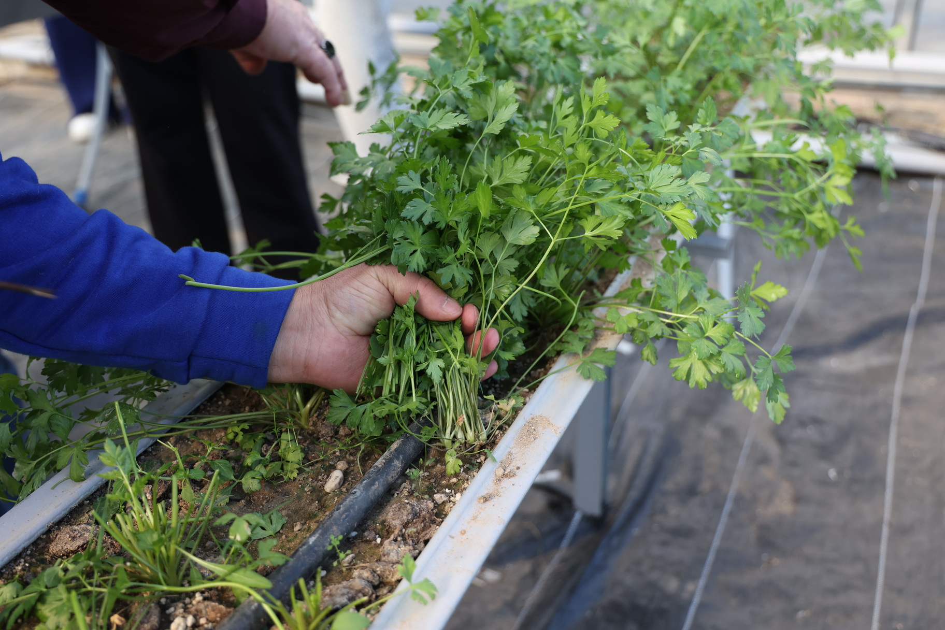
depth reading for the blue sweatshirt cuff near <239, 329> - 62.7 centimeters
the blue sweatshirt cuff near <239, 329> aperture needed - 8.5 centimeters
